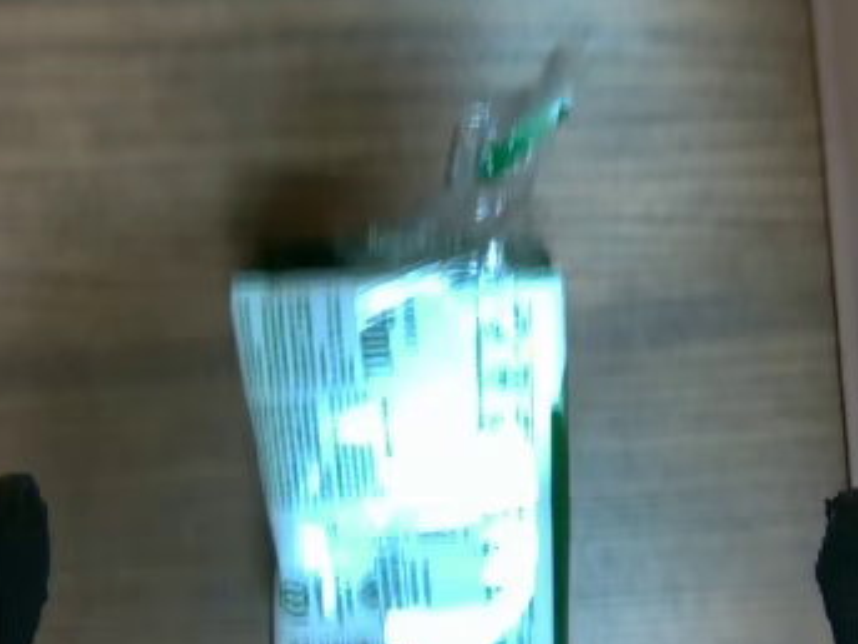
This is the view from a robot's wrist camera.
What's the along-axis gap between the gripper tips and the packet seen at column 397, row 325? Around 44 mm.
